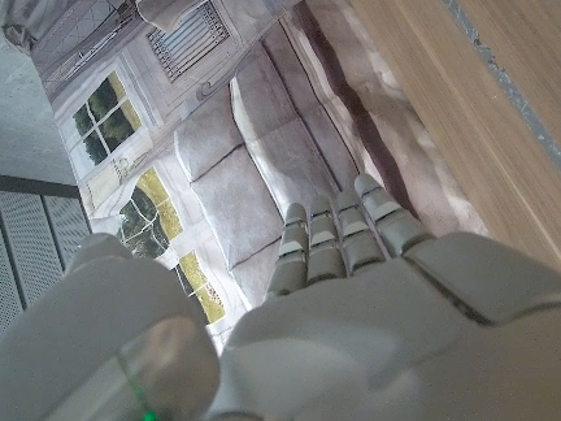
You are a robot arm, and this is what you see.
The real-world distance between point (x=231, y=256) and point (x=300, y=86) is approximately 336 mm.
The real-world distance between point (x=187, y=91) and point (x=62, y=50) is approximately 463 mm.
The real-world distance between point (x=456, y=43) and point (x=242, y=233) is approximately 428 mm.
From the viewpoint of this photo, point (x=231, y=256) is 575 mm away.
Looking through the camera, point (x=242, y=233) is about 570 mm away.
